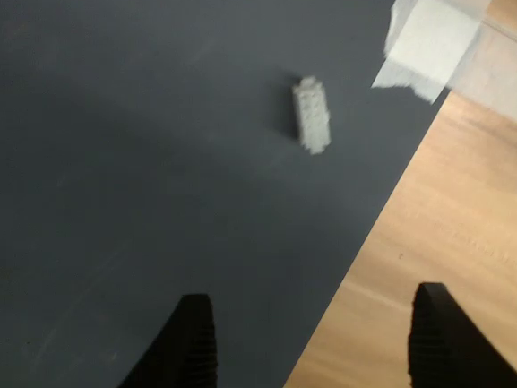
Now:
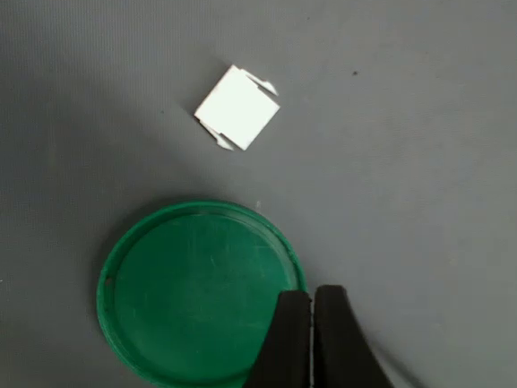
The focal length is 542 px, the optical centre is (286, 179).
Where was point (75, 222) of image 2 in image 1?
out of view
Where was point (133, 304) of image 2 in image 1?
out of view
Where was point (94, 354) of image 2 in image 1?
out of view
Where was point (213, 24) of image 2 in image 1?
out of view
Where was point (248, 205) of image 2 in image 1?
out of view
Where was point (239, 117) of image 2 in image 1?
out of view
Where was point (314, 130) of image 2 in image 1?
out of view
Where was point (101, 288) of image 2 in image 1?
out of view
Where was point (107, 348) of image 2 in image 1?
out of view
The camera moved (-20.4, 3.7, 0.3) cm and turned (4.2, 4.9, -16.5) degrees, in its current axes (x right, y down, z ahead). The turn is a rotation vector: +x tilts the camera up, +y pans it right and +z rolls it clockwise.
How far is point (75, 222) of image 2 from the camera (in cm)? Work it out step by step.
Match in image 1: out of view, so can't triangulate
Depth by eye ≈ 22.4 cm
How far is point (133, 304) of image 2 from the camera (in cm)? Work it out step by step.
Match in image 1: out of view, so can't triangulate
Depth by eye ≈ 23.0 cm
